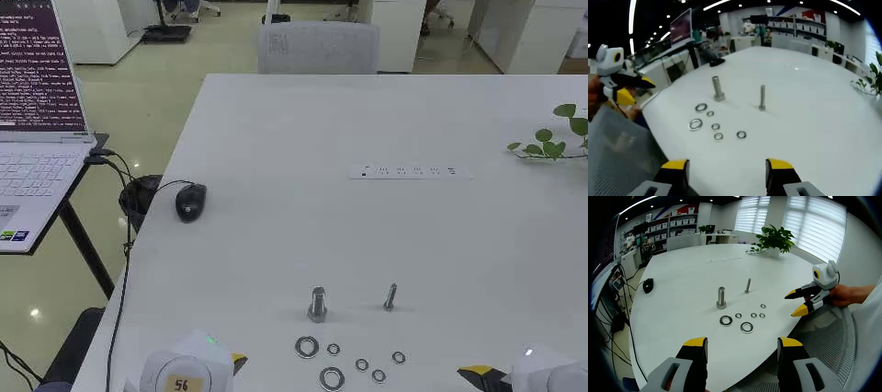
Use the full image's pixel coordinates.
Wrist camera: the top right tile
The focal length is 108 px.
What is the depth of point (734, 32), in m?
3.100
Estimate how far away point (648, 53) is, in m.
3.208
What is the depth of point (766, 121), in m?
0.209
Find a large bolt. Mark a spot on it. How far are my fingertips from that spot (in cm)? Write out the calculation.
Where the fingertips would meet: pixel (725, 162), depth ~ 12.5 cm
Large bolt: pixel (718, 88), depth ~ 27.5 cm
Ahead = object depth - fingertip depth = 27.5 - 12.5 = 15.0 cm
Right of the fingertips ~ -1.6 cm
Down from the fingertips ~ -12.5 cm
Distance = sqrt(ahead**2 + right**2 + down**2) = sqrt(15.0**2 + (-1.6)**2 + (-12.5)**2) = 19.6 cm
